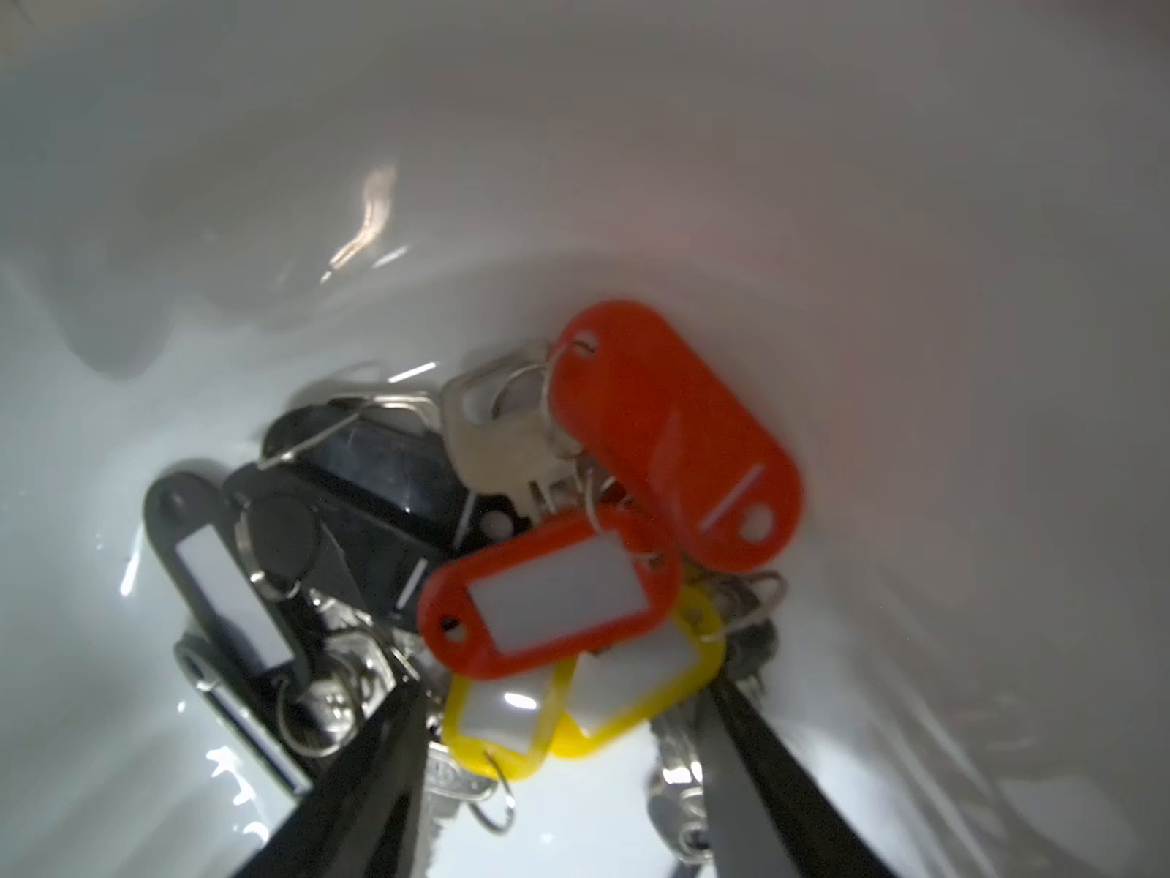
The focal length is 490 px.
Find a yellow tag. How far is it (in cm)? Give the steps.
Position in the image: (630, 681)
Endpoints: (558, 726), (719, 620)
Size in the image = √((719 - 558)² + (726 - 620)²) = 193 px
Real size ≈ 3.3 cm
Depth = focal length × real size / size in the image = 490 × 3.3 / 193 = 8.4 cm
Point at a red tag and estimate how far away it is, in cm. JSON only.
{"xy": [542, 598], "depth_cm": 7.6}
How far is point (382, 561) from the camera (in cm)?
8.6
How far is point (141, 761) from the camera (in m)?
0.107
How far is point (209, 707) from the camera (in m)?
0.108
